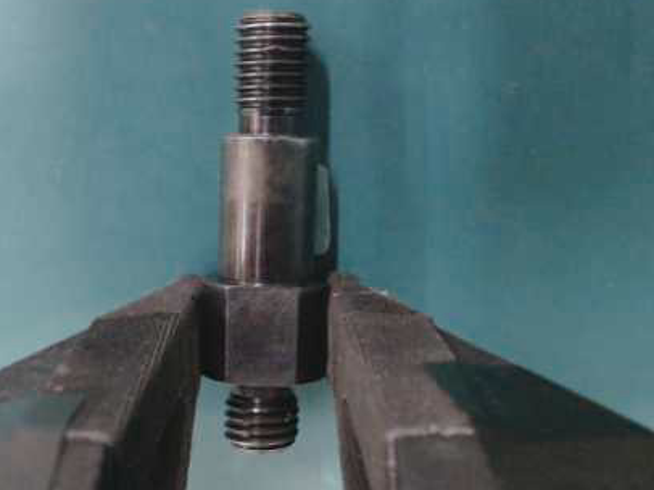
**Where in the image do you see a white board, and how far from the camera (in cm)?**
This photo doesn't show any white board.

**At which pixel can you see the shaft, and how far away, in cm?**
(266, 220), 16 cm

